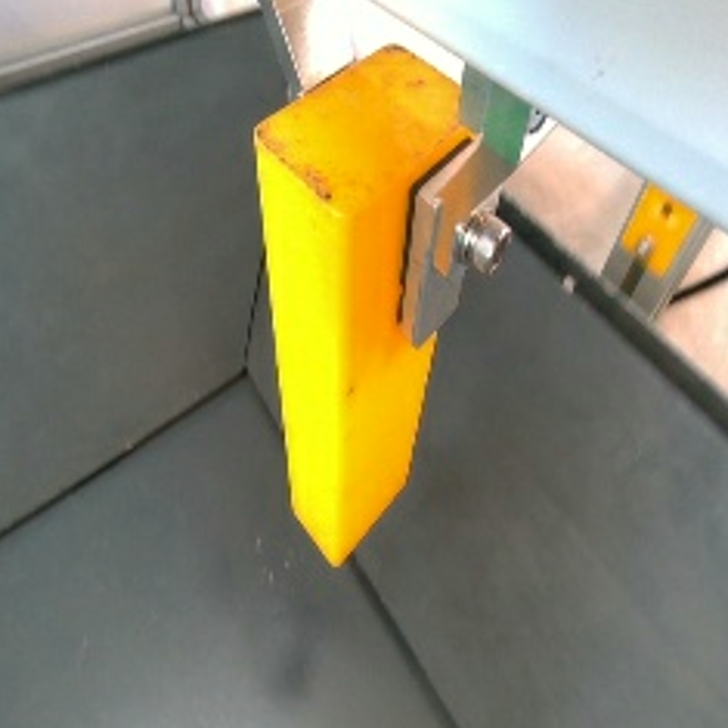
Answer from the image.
Q: The surface at (701, 512) is how far from the camera? Tell me briefly.
A: Estimated at 0.255 m.
Q: camera to the surface at (447, 608) distance pls
Tell me briefly.
A: Somewhere near 0.313 m.
Q: Is the separation between the surface at (17, 267) and the camera under 0.5 m?
A: Yes
Q: The surface at (289, 692) or the surface at (193, 150), which one's closer? Answer in a sentence.
A: That would be the surface at (289, 692).
Q: In this picture, how far from the camera is the surface at (60, 348)? Tell me briefly.
A: About 0.351 m from the camera.
Q: distance camera the surface at (472, 218)
Answer in a sentence.
A: That's 0.111 m.
